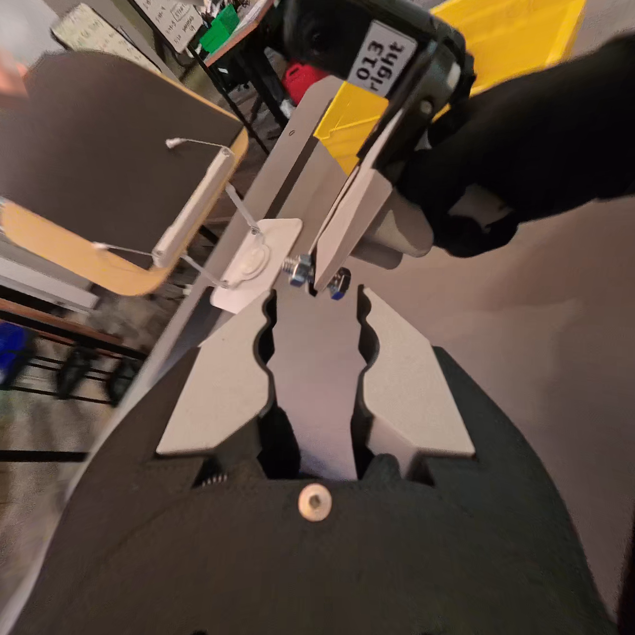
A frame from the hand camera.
[request] Identify the one closer to the camera: the point at (1,497) or the nut located at (301,273).
(A) the nut located at (301,273) (B) the point at (1,497)
[reply] (A) the nut located at (301,273)
[request] Looking at this photo, what's the depth of the point at (215,232)?
(A) 33.4 centimeters (B) 64.4 centimeters (C) 239.7 centimeters (D) 124.3 centimeters
[reply] (C) 239.7 centimeters
[request] Find the distance between the point at (190,201) and the camera.
(A) 39.3 centimeters (B) 90.8 centimeters (C) 25.8 centimeters (D) 59.7 centimeters
[reply] (A) 39.3 centimeters
[request] Which of these two is further from the camera: the point at (86,421), the point at (435,481)?
(A) the point at (435,481) (B) the point at (86,421)
[reply] (B) the point at (86,421)
